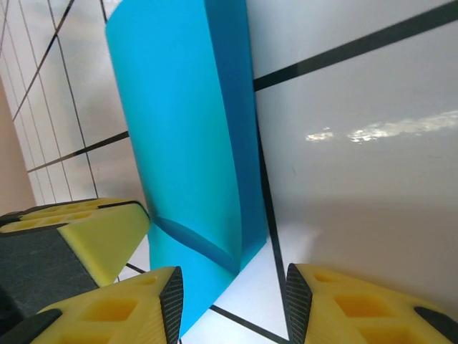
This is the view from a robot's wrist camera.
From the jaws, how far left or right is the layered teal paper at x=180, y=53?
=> I'd say 19 mm left.
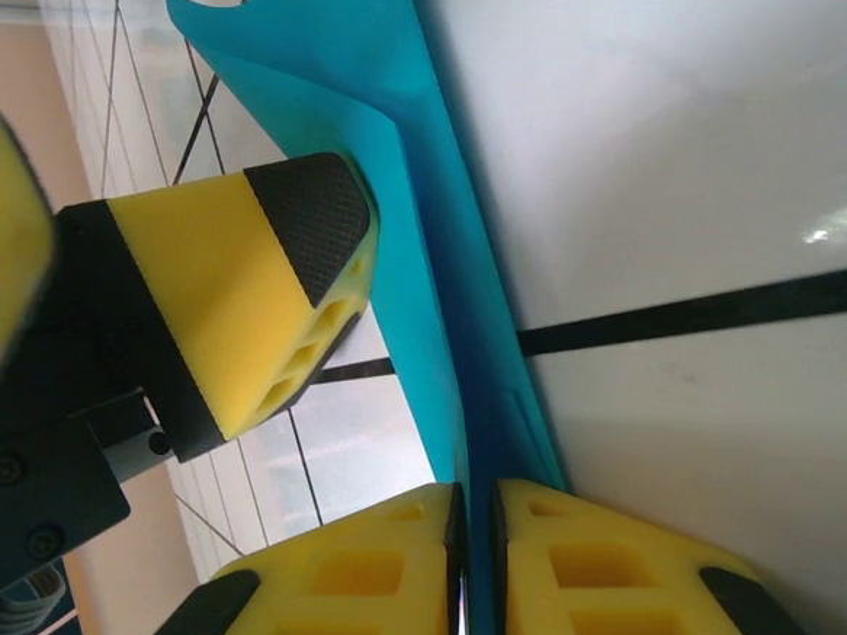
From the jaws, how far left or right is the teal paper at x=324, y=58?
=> I'd say 28 mm left.
